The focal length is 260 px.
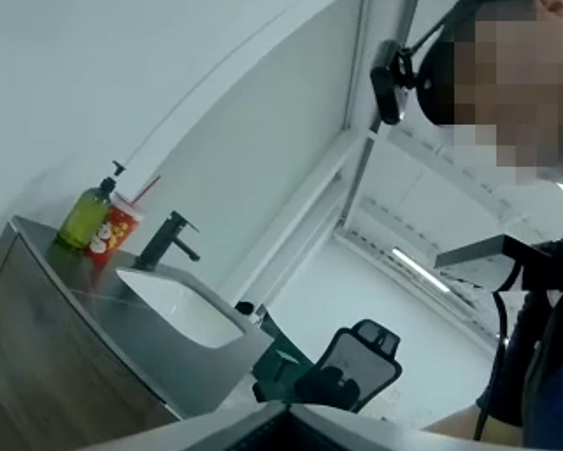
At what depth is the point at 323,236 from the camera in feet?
14.25

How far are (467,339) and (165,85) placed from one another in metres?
5.74

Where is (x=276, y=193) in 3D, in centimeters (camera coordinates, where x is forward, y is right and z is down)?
(200.9, -3.9, -23.8)

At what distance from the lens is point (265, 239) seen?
7.293ft

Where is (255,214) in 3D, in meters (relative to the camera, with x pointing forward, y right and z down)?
(1.907, -0.188, -0.077)

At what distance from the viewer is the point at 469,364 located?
396.0 centimetres

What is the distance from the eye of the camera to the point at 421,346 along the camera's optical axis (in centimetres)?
420.7

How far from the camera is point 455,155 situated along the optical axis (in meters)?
2.18

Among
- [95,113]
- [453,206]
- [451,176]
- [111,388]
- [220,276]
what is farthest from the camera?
[453,206]

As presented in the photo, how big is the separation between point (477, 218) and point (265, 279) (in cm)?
252.7

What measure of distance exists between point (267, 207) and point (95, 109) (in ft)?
5.17

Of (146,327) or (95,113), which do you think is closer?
(146,327)

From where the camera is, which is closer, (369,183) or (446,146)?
(446,146)

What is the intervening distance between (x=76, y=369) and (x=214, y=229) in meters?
1.27

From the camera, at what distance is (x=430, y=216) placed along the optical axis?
3200mm

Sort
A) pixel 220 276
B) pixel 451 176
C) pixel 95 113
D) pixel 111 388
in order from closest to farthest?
pixel 111 388 → pixel 95 113 → pixel 220 276 → pixel 451 176

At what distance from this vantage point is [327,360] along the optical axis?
5.211 feet

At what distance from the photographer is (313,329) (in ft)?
14.90

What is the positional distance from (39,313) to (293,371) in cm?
168.4

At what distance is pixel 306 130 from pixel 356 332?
54.81 inches

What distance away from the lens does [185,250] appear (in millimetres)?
725

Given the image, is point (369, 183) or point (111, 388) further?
point (369, 183)

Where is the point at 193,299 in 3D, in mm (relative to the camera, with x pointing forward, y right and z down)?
(873, -308, 251)
